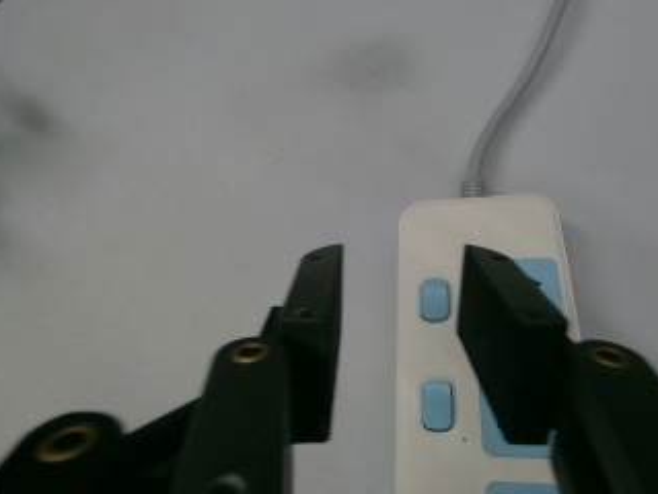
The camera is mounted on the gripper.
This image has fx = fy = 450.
<question>For this image, determine the depth of the strip @ [478, 229].</question>
<answer>19.2 centimeters</answer>
<question>what's the real distance the strip @ [478, 229] to point [114, 237]</question>
<answer>22.1 centimeters</answer>
<question>distance from camera to point [165, 301]?</question>
<answer>25.4 centimeters</answer>
<question>From the camera, how far is point [25, 289]?</question>
<answer>28.9 centimeters</answer>
<question>From the camera, how far is point [562, 365]?</question>
<answer>6.9 centimeters</answer>
